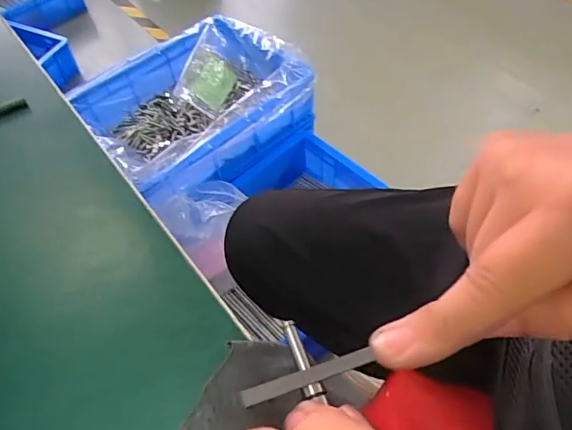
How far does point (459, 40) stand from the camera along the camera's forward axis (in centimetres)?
159.8

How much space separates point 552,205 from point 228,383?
11.2 centimetres

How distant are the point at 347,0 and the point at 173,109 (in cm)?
100.4

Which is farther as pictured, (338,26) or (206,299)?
(338,26)

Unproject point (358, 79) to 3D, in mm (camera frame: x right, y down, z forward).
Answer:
(261, -486, 1735)

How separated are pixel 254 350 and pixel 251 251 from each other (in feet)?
0.95

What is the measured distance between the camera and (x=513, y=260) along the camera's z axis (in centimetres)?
14.5

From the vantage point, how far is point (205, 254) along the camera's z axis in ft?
2.42

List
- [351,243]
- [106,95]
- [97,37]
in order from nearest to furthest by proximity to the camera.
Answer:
[351,243] → [106,95] → [97,37]

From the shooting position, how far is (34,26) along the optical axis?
50.36 inches

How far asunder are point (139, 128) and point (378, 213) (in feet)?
2.08

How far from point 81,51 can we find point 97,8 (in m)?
0.15

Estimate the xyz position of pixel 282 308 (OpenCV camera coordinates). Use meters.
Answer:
(-0.004, 0.093, 0.483)

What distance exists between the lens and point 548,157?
0.504ft

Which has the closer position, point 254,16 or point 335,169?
point 335,169

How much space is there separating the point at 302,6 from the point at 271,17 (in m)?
0.12

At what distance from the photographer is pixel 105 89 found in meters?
0.89

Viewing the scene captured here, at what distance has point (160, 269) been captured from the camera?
0.72 metres

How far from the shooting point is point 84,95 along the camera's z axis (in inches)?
34.53

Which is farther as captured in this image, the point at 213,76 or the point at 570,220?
the point at 213,76

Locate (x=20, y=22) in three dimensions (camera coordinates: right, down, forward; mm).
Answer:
(-704, -510, 1282)

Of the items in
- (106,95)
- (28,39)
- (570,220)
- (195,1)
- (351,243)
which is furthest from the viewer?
(195,1)

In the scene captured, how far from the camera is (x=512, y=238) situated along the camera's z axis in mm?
148
